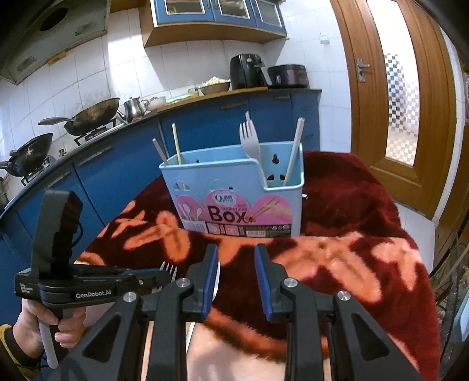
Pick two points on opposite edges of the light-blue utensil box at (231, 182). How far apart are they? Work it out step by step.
True span ≈ 12.9 cm
Edge pixels: (230, 145), (234, 236)
Span in pixels = √((234 − 230)² + (236 − 145)²) = 91 px
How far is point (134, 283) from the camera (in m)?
0.143
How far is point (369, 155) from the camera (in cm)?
106.4
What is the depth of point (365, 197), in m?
0.245
